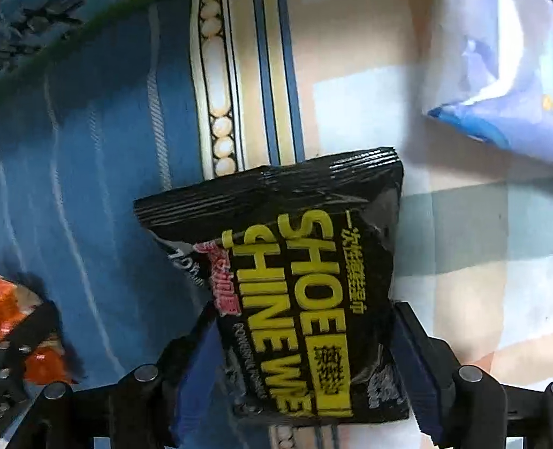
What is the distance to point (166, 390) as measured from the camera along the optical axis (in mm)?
71

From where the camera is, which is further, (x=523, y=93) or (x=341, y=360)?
(x=341, y=360)

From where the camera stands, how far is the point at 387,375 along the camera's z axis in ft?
0.345

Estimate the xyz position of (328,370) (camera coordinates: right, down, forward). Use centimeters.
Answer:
(1.8, 5.1, 10.7)

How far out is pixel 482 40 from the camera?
0.218 feet

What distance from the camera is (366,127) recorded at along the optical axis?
100mm

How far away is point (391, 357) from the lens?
0.102 m

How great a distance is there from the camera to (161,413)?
66 millimetres

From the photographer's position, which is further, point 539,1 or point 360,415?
point 360,415

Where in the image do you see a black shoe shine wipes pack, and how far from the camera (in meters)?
[304,288], 0.099 meters

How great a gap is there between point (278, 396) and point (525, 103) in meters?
0.128

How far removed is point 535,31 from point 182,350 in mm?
141

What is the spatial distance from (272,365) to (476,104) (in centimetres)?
10.4

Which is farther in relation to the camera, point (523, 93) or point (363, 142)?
point (363, 142)

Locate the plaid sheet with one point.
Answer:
[551, 288]

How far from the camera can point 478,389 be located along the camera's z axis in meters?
0.061

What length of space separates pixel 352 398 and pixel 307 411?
1.9cm

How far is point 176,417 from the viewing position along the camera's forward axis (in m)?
0.066

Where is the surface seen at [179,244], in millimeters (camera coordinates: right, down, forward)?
(-30, 6, 100)
